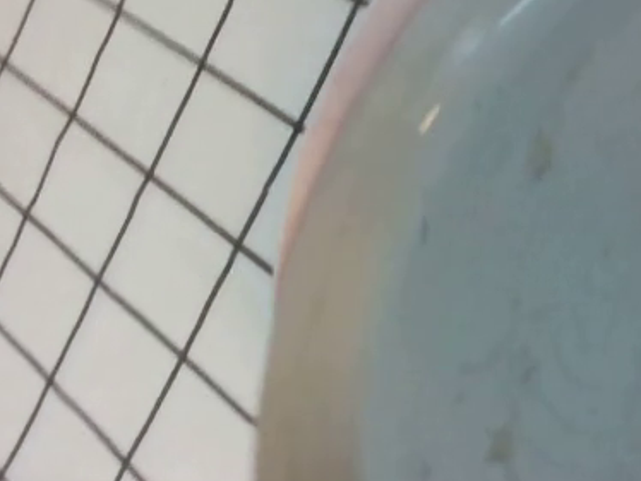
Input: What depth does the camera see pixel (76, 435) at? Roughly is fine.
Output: 348mm.
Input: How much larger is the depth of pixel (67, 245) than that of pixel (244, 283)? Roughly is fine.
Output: 54mm.
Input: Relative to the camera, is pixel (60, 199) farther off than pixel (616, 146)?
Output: Yes.
